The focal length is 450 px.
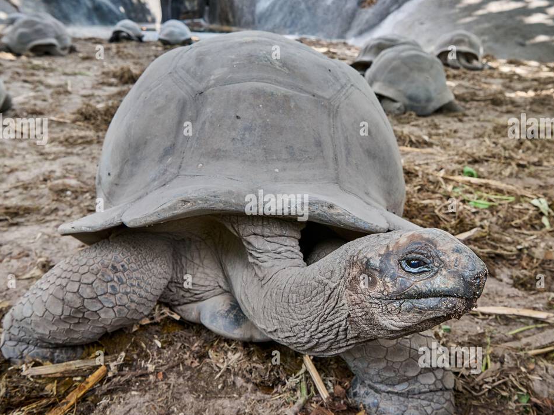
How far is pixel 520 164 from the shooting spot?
3.87m

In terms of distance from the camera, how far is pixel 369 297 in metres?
1.05

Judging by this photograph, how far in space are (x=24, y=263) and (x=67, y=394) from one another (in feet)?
3.47

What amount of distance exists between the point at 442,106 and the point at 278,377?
186 inches

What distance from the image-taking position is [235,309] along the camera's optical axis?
1773 millimetres

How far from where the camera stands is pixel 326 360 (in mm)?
1746

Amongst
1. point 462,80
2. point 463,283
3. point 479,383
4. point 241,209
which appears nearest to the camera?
point 463,283

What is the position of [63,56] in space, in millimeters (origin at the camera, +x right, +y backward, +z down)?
(-3988, -8490, -2802)

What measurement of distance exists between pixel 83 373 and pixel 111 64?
7.45 m

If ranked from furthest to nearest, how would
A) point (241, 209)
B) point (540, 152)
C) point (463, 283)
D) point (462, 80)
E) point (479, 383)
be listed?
point (462, 80), point (540, 152), point (479, 383), point (241, 209), point (463, 283)

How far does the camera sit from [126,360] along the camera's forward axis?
176 cm

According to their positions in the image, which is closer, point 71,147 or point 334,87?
point 334,87

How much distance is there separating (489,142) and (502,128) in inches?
27.5

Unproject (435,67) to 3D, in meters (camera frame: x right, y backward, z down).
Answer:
(1.93, -5.54, -1.69)

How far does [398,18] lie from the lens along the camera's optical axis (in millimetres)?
11841

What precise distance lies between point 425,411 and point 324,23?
46.5ft

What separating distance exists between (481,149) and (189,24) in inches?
788

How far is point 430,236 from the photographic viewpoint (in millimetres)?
965

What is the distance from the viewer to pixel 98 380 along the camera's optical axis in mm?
1666

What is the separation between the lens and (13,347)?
1.74 meters

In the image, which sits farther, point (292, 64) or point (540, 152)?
point (540, 152)

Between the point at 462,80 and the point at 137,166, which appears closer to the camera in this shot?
the point at 137,166

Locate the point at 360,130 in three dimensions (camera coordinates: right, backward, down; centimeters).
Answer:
(33, -179, -30)
